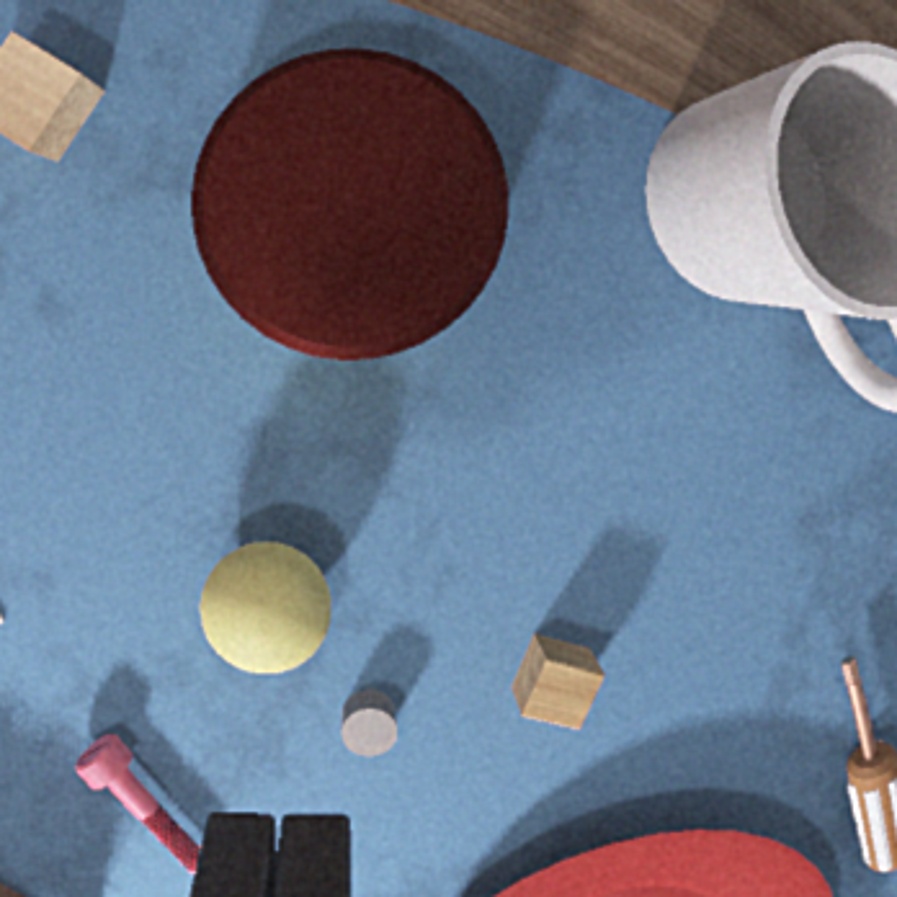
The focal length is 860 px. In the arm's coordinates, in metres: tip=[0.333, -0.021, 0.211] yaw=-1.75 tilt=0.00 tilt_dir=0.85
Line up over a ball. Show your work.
Ball: at (266, 607)
Going straight down, the gripper lands at: (308, 604)
Error right in the image ≈ -0.012 m
Error up in the image ≈ 0.002 m
Image right, in the arm's axes = (cos(yaw), sin(yaw)) = (cos(-1.75), sin(-1.75)) = (-0.178, -0.984)
Image up, in the arm's axes = (-sin(yaw), cos(yaw)) = (0.984, -0.178)
Move = error right × image right + error up × image up = -0.012 × (-0.178, -0.984) + 0.002 × (0.984, -0.178) = (0.004, 0.011) m
Target = tip + move = (0.333, -0.021) + (0.004, 0.011) = (0.337, -0.010) m
Distance to move = √(0.004² + 0.011²) = 0.012 m
Already lined up (within 0.02 m)? 0.012 < 0.02, so yes
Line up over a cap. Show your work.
Cap: at (369, 723)
Going straight down, the gripper lands at: (308, 604)
Error right in the image ≈ 0.018 m
Error up in the image ≈ -0.050 m
Image right, in the arm's axes = (cos(yaw), sin(yaw)) = (cos(-1.75), sin(-1.75)) = (-0.178, -0.984)
Image up, in the arm's axes = (-sin(yaw), cos(yaw)) = (0.984, -0.178)
Move = error right × image right + error up × image up = 0.018 × (-0.178, -0.984) + (-0.050) × (0.984, -0.178) = (-0.052, -0.009) m
Target = tip + move = (0.333, -0.021) + (-0.052, -0.009) = (0.281, -0.030) m
Distance to move = √((-0.052)² + (-0.009)²) = 0.053 m
Already lined up (within 0.02 m)? 0.053 ≥ 0.02, so no
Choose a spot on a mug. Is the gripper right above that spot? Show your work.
Mug: at (844, 199)
Going straight down, the gripper lands at: (308, 604)
Error right in the image ≈ 0.169 m
Error up in the image ≈ 0.122 m
Image right, in the arm's axes = (cos(yaw), sin(yaw)) = (cos(-1.75), sin(-1.75)) = (-0.178, -0.984)
Image up, in the arm's axes = (-sin(yaw), cos(yaw)) = (0.984, -0.178)
Move = error right × image right + error up × image up = 0.169 × (-0.178, -0.984) + 0.122 × (0.984, -0.178) = (0.090, -0.188) m
Target = tip + move = (0.333, -0.021) + (0.090, -0.188) = (0.423, -0.209) m
Distance to move = √(0.090² + (-0.188)²) = 0.208 m
Lined up (within 0.02 m)? 0.208 ≥ 0.02, so no
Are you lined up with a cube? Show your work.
Cube: at (558, 681)
Going straight down, the gripper lands at: (308, 604)
Error right in the image ≈ 0.078 m
Error up in the image ≈ -0.033 m
Image right, in the arm's axes = (cos(yaw), sin(yaw)) = (cos(-1.75), sin(-1.75)) = (-0.178, -0.984)
Image up, in the arm's axes = (-sin(yaw), cos(yaw)) = (0.984, -0.178)
Move = error right × image right + error up × image up = 0.078 × (-0.178, -0.984) + (-0.033) × (0.984, -0.178) = (-0.046, -0.071) m
Target = tip + move = (0.333, -0.021) + (-0.046, -0.071) = (0.287, -0.092) m
Distance to move = √((-0.046)² + (-0.071)²) = 0.085 m
Lined up (within 0.02 m)? 0.085 ≥ 0.02, so no
